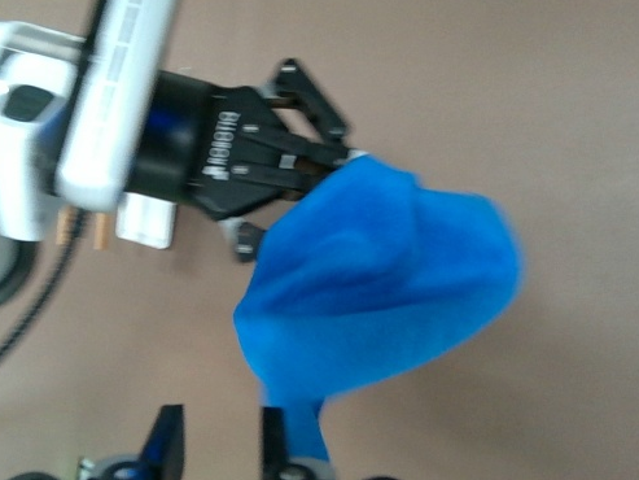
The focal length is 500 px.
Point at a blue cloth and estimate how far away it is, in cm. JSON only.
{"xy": [380, 271], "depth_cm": 18.6}
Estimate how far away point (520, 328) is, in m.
0.468
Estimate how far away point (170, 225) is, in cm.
72.0
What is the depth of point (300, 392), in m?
0.173
